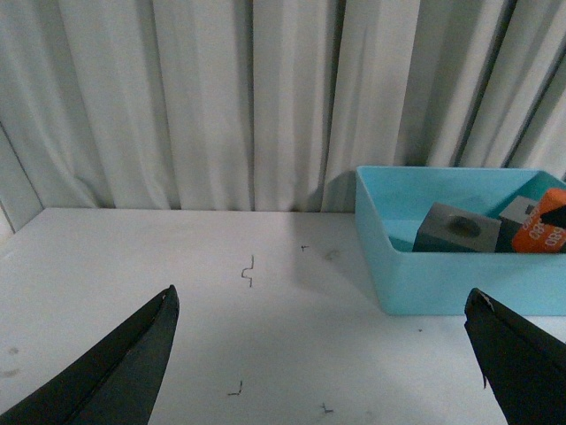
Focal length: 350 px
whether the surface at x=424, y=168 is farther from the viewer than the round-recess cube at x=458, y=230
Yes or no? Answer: Yes.
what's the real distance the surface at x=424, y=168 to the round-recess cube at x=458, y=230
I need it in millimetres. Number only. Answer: 150
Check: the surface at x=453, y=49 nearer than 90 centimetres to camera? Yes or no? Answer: Yes.
